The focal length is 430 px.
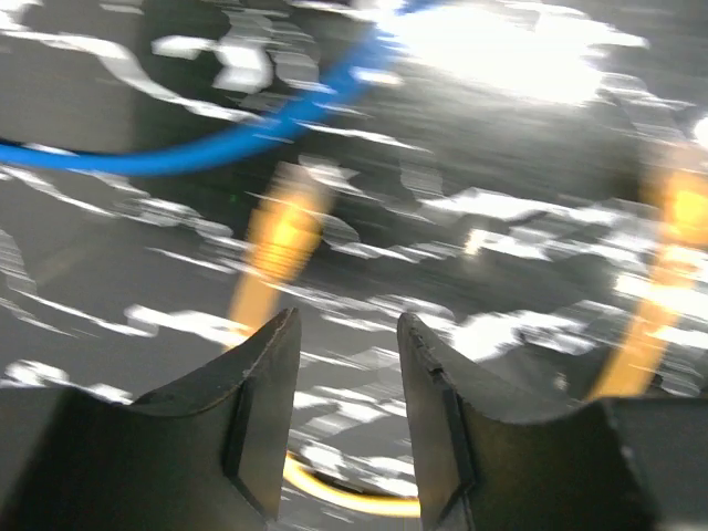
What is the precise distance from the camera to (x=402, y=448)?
22.6 cm

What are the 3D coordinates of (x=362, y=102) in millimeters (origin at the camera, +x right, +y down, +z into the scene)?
(2, -62, 160)

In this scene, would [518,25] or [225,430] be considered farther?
[518,25]

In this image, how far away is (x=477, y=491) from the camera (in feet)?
0.216

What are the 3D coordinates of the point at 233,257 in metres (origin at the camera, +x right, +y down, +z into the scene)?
(-0.051, -0.005, 0.179)

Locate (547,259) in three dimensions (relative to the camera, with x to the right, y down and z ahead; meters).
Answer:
(0.084, -0.004, 0.189)

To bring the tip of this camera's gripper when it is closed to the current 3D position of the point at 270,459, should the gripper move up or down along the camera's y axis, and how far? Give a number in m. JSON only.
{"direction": "down", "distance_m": 0.028}

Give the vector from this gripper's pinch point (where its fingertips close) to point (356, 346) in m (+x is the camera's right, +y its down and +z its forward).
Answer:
(0.002, 0.016, 0.051)

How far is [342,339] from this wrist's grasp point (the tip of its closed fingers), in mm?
50

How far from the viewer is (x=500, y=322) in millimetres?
200

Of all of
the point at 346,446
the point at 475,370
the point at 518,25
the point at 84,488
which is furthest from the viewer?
the point at 346,446

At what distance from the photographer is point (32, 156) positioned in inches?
6.24

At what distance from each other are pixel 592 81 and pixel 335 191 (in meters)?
0.106

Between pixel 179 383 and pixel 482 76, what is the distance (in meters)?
0.145

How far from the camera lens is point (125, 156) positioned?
0.161 m

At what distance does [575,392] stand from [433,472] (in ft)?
0.506

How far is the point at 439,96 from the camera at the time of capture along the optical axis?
161 mm

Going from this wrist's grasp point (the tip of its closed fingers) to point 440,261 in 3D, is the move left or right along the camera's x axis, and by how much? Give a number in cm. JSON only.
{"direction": "right", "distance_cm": 3.9}

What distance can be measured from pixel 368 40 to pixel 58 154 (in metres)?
0.122

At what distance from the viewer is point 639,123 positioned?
0.556 ft

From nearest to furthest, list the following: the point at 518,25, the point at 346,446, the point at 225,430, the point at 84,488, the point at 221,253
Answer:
the point at 84,488 < the point at 225,430 < the point at 518,25 < the point at 221,253 < the point at 346,446

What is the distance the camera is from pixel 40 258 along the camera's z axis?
0.174 m

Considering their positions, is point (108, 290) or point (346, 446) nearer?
point (108, 290)

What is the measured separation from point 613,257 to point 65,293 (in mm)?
239

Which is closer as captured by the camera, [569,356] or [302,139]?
[302,139]

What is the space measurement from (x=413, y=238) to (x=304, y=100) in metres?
0.069

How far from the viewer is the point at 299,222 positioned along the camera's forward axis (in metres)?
0.175
